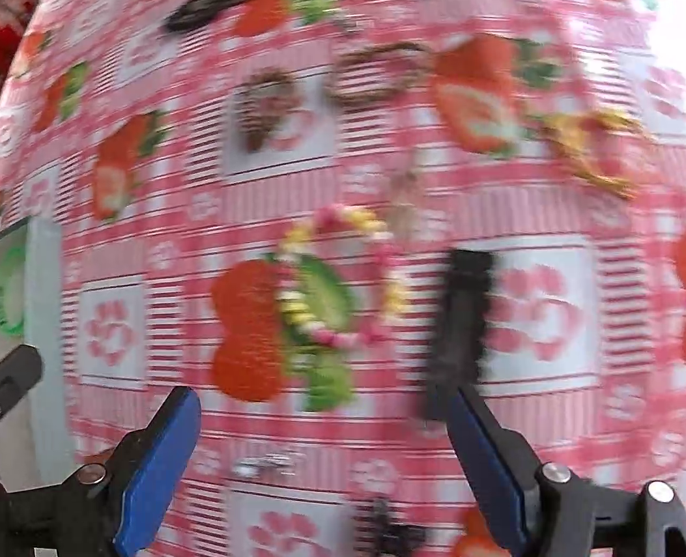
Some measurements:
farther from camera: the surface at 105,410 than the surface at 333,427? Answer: Yep.
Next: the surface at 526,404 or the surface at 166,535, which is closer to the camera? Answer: The surface at 526,404.
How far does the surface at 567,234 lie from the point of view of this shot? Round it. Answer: Approx. 17 cm.
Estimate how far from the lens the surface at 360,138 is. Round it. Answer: Approx. 21 cm.
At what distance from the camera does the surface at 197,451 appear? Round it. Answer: Approx. 20 cm.
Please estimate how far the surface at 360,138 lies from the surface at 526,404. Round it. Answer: Approx. 16 cm.
